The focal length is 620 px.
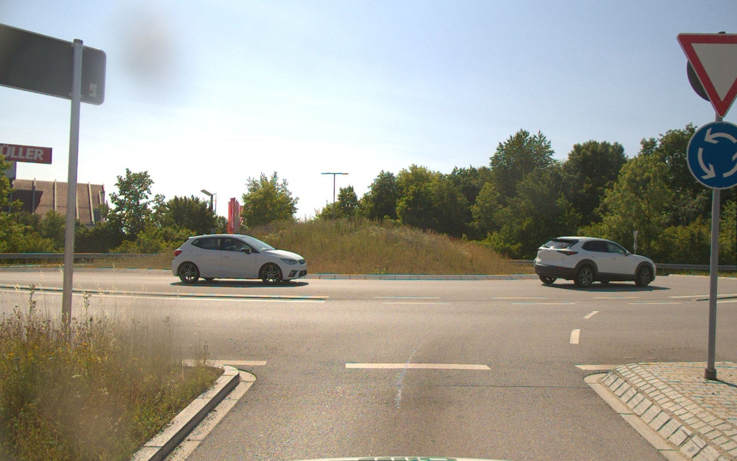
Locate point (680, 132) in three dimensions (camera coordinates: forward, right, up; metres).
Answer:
(65.01, 32.11, 9.39)

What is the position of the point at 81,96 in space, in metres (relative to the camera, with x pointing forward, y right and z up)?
(5.72, -2.70, 1.15)

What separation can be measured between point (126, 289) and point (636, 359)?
1319cm

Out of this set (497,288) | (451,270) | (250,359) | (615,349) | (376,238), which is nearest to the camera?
(250,359)

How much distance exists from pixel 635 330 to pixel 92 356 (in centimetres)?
816

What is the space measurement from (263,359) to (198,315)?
4.16 metres

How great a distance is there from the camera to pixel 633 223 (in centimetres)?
4825

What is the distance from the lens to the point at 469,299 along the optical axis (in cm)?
1442

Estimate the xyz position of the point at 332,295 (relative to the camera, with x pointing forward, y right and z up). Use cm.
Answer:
(1489, -101, -157)

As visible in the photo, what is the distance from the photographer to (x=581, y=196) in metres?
67.5

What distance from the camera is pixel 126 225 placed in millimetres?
64034

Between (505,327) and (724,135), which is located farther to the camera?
(505,327)

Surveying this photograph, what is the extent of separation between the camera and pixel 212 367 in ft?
18.5

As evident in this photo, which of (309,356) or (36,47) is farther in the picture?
(309,356)

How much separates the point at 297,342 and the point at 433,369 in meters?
2.35

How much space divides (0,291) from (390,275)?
11402mm

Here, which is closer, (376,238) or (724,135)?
(724,135)

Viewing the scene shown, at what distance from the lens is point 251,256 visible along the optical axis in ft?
59.8

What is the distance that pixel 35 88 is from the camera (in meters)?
5.47

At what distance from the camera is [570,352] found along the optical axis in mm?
7875

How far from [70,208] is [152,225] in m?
54.0

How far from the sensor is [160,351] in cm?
525

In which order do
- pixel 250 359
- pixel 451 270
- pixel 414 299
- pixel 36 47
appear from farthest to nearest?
pixel 451 270
pixel 414 299
pixel 250 359
pixel 36 47
